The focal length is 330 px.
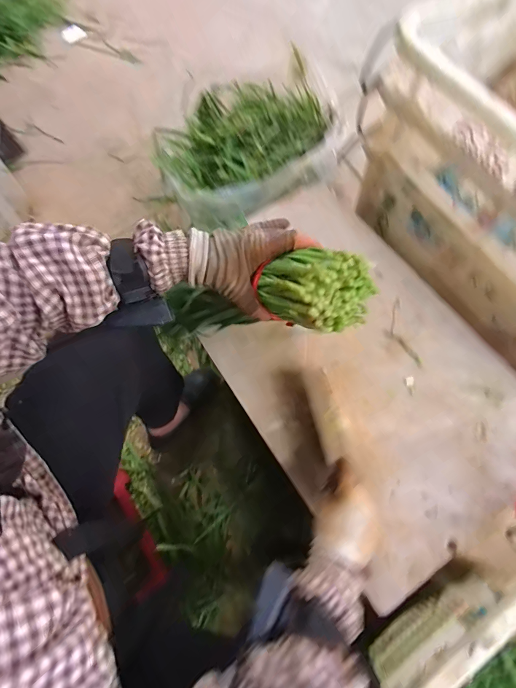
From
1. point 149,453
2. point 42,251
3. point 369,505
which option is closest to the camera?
point 42,251

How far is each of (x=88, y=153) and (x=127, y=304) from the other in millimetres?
1208

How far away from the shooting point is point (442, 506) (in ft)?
1.629

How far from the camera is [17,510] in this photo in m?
0.285

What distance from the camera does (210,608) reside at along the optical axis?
0.689 meters

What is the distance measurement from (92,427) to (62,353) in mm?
124

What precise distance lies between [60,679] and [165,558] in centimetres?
59.3

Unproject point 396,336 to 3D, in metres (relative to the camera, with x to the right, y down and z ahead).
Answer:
(0.248, -0.014, 0.597)

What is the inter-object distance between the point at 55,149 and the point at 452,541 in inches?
64.38

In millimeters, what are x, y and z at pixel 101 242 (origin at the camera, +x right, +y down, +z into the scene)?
(-153, -100, 325)

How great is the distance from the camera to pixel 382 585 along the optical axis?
18.57 inches

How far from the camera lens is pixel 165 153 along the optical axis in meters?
0.889

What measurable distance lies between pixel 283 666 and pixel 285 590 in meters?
0.062

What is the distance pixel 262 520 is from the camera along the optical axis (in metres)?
0.758

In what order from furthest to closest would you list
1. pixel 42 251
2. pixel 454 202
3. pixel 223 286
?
pixel 454 202 → pixel 223 286 → pixel 42 251

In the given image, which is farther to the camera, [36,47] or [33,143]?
[36,47]

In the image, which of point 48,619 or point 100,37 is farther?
point 100,37

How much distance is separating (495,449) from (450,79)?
56.0 cm

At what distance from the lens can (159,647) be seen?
65.7cm

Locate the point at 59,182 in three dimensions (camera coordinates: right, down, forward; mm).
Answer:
(-686, -558, 1145)

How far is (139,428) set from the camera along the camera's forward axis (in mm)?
838

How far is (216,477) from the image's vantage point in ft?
2.609

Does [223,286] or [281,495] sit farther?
[281,495]
